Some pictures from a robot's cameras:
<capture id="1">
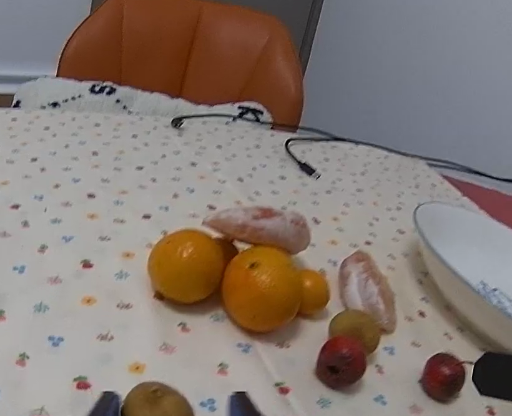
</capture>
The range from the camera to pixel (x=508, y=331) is 10.1 inches.
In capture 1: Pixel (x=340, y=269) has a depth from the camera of 11.4 inches.
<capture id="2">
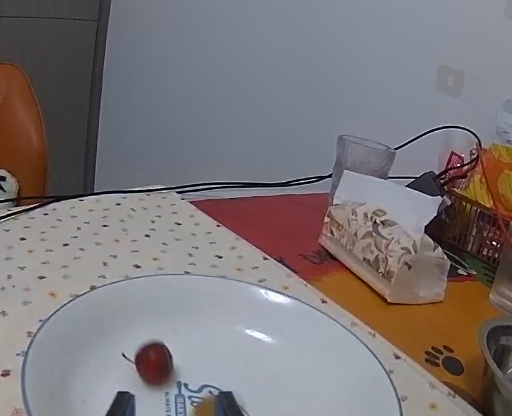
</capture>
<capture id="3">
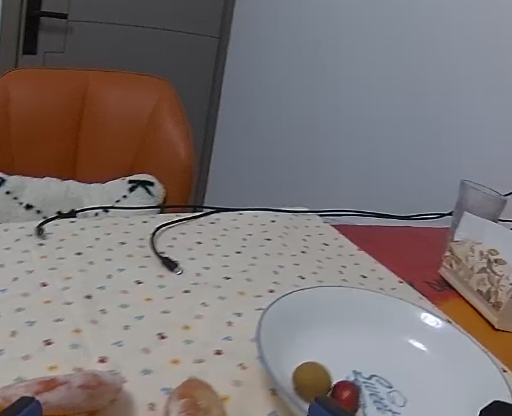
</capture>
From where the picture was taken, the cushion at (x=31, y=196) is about 29.5 inches away.
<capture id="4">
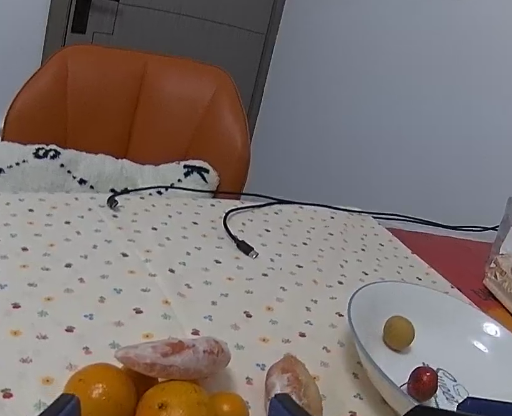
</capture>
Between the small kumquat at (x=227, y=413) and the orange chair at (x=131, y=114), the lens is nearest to the small kumquat.
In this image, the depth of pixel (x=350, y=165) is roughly 56.9 inches.
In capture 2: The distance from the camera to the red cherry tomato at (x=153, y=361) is 9.9 inches.
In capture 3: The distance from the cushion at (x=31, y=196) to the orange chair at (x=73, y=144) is 6.7 inches.
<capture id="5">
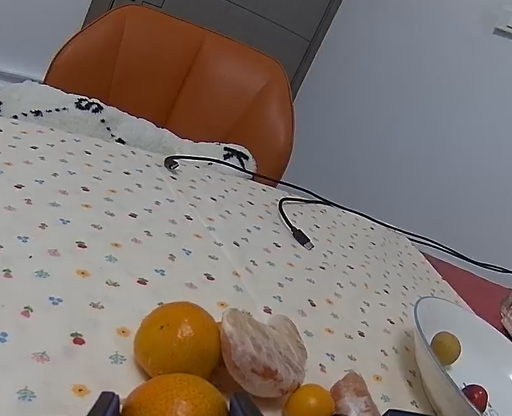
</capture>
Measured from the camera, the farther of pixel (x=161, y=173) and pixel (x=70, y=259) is pixel (x=161, y=173).
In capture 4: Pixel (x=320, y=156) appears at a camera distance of 62.2 inches.
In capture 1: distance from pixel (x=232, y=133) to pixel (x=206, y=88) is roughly 16.4 inches
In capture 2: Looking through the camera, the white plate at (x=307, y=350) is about 11.6 inches away.
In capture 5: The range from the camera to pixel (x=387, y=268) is 20.9 inches.
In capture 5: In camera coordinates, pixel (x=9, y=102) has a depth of 27.1 inches.
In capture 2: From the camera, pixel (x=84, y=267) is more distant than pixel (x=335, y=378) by 4.1 inches.
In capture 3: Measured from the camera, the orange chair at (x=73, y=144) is 34.5 inches away.
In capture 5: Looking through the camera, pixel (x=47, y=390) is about 6.4 inches away.
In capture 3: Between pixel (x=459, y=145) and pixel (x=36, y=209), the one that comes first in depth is pixel (x=36, y=209).
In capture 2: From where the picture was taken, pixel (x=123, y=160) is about 64.9 inches away.
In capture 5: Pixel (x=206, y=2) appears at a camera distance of 62.6 inches.
